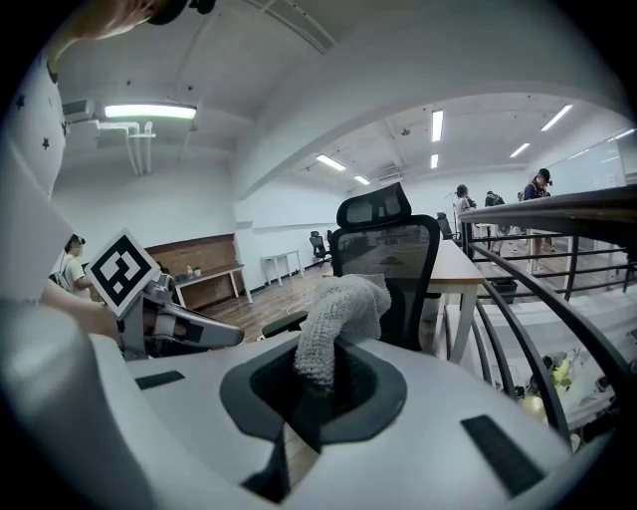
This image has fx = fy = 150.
Prompt: the surface at 365,288 further than 0.2 m from cam
Write 1 for yes and 0 for no.
Response: 0

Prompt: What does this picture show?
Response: A fisheye view from a gripper shows a knitted grey cloth in front of a black mesh office chair, in a white-walled room with tables, a railing and several people in the background.

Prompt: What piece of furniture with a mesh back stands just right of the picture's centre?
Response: It is a black office chair with a headrest.

Prompt: How much distance separates the camera from the surface at 250,194? Round it.
Response: 2.7 m

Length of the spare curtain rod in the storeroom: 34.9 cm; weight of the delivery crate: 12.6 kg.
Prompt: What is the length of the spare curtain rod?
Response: 34.9 cm

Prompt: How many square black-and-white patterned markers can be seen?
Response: There is one square black-and-white marker.

Prompt: Report the depth value at the surface at 233,278. Round it.
Response: 2.9 m

Prompt: What's the camera's distance to the grey knitted cloth at 338,308? Round it.
Response: 0.1 m

